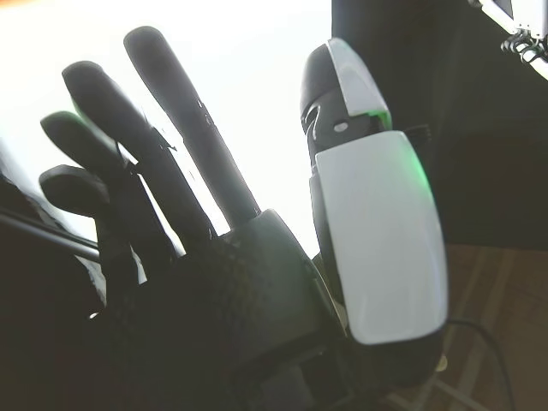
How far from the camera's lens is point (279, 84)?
0.485 metres

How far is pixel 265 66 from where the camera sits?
451 mm

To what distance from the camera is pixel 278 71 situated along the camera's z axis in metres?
0.472

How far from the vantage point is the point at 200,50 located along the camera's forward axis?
14.78 inches

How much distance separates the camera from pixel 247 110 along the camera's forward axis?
18.41 inches

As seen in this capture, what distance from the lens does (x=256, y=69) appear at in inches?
17.44

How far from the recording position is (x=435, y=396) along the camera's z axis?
1.687m
